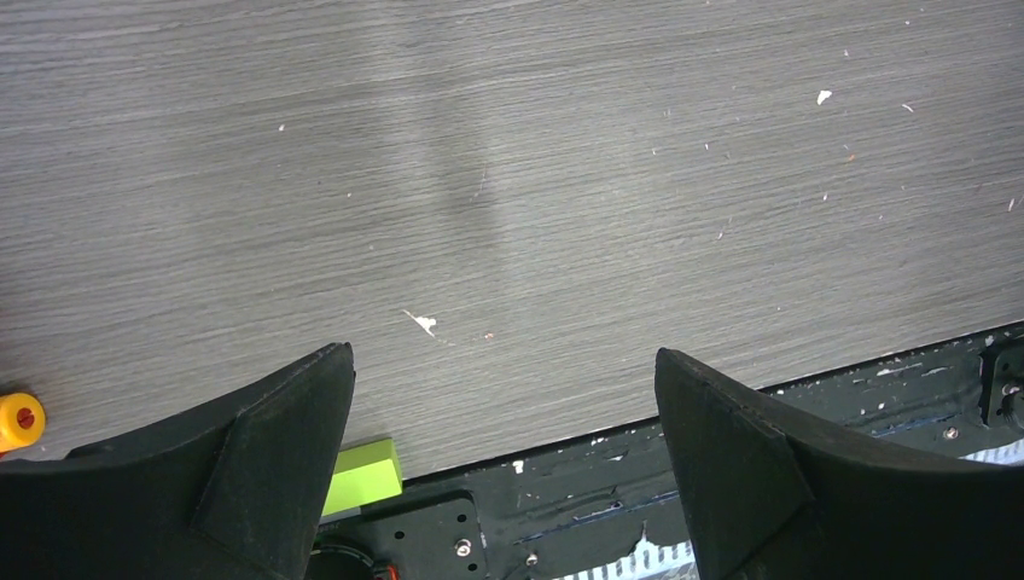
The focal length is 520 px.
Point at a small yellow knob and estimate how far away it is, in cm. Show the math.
Location: (23, 417)
Opposite edges: (22, 393), (22, 446)
Span in the image = 446 - 393 = 53 px
True span ≈ 2.6 cm
Distance = focal length * true span / span in the image = 520 * 2.6 / 53 = 25.5 cm
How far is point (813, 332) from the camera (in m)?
0.367
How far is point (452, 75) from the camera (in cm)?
27.1
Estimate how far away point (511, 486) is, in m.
0.346
